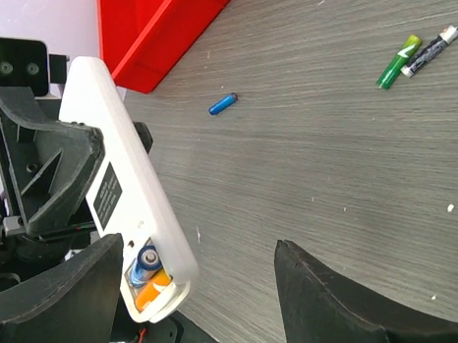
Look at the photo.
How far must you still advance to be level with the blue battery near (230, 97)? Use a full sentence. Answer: The approach depth from the fingertips to the blue battery near (230, 97) is about 30.1 cm.
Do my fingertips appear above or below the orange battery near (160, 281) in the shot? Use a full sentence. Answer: The fingertips appear above the orange battery near (160, 281) in the shot.
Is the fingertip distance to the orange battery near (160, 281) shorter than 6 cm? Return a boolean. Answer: True
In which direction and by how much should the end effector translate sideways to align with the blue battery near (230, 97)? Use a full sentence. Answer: The side-to-side move that centers the gripper on the blue battery near (230, 97) is 3.1 cm right.
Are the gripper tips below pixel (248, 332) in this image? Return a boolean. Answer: False.
